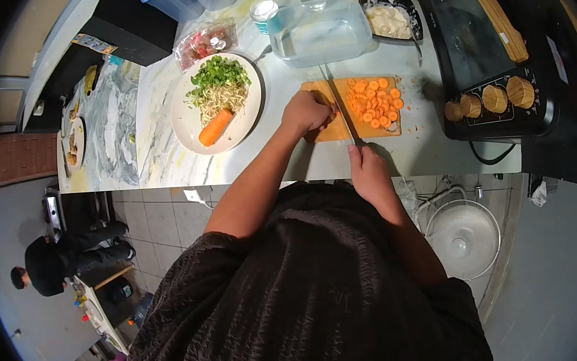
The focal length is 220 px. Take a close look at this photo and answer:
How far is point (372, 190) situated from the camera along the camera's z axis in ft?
1.125

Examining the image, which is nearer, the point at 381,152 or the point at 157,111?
the point at 381,152

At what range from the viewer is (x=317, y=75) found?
0.437 meters

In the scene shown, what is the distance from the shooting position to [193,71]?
1.554 ft

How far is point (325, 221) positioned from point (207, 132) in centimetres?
32.1

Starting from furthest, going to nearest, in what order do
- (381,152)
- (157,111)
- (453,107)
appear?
(157,111), (381,152), (453,107)

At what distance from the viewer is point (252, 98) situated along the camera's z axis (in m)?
0.454

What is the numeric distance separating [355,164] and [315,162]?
0.108m

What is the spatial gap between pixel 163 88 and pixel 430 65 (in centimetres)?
72.3

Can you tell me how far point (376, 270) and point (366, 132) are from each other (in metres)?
0.296

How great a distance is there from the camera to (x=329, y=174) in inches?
18.25

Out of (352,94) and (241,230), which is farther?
(352,94)

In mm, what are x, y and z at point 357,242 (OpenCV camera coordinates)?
(96, 87, 279)

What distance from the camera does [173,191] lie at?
1626 mm

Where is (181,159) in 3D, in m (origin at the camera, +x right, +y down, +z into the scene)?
(-0.289, -0.057, 0.526)

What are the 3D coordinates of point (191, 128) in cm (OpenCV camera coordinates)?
(-24.7, -13.4, 49.8)

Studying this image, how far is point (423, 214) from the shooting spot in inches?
49.08

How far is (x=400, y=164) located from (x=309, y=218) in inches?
9.78

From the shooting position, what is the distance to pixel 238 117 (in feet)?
1.546

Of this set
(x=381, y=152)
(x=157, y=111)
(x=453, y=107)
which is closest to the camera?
(x=453, y=107)

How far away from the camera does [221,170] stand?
50.5 centimetres

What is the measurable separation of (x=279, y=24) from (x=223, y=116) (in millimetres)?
249
